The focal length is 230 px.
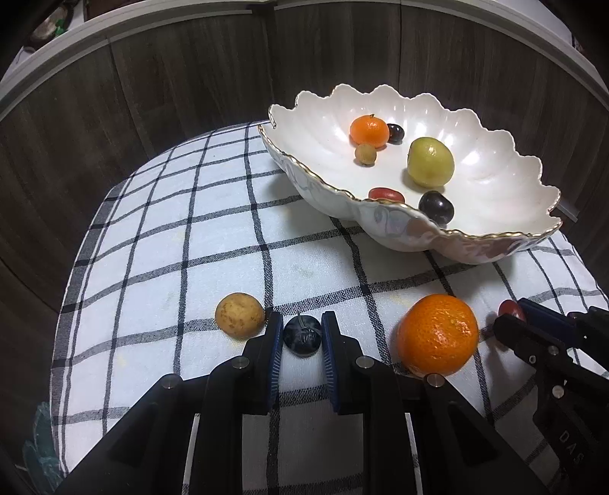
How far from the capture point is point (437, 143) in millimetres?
163

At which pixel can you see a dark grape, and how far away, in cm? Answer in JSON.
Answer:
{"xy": [302, 335], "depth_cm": 11.5}

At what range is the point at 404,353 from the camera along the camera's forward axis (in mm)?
98

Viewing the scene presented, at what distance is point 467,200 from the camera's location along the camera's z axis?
0.597ft

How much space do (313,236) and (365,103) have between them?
0.216 meters

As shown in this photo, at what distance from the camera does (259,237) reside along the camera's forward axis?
6.93 inches

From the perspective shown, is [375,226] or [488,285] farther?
[488,285]

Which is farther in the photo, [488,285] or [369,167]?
[369,167]

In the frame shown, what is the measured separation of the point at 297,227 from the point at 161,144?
0.443 meters

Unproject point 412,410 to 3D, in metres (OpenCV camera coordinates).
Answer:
(0.039, 0.054, 0.063)

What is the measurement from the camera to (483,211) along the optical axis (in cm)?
17.0

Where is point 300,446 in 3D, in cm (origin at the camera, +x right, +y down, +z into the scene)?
(0.0, 9.2, 8.8)

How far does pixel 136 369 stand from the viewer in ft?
0.367

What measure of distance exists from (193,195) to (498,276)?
291 mm

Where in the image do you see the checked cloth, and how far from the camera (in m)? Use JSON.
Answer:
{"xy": [160, 243], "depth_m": 0.179}

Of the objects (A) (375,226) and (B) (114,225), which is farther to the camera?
(B) (114,225)

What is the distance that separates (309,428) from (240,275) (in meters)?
0.106

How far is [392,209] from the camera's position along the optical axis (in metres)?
0.090

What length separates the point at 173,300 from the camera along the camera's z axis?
144 mm
